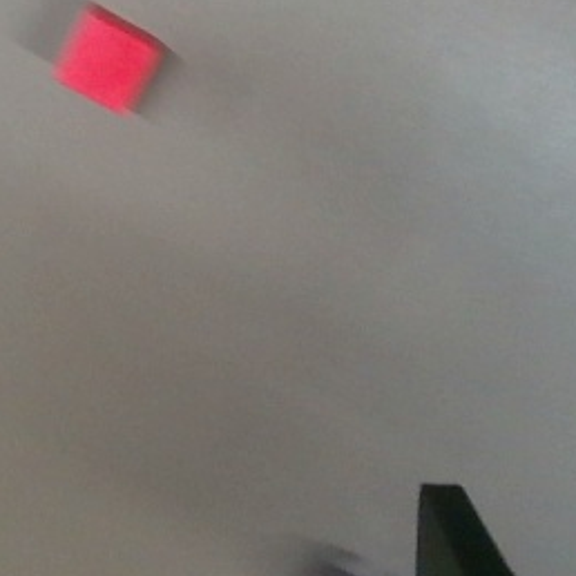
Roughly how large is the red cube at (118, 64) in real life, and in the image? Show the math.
True size ≈ 3.8 cm
Opposite edges: (69, 40), (147, 79)
Apparent size = √((147 − 69)² + (79 − 40)²) = 87 px
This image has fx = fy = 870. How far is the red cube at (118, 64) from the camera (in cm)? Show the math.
Depth = focal length × true size ÷ apparent size = 870 × 3.8 ÷ 87 = 38.0 cm
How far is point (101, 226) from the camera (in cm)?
43.8
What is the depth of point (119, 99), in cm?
39.0
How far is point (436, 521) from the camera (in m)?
0.136
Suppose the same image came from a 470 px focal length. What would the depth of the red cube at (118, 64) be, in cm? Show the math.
Depth = focal length × true size ÷ apparent size = 470 × 3.8 ÷ 87 = 20.5 cm
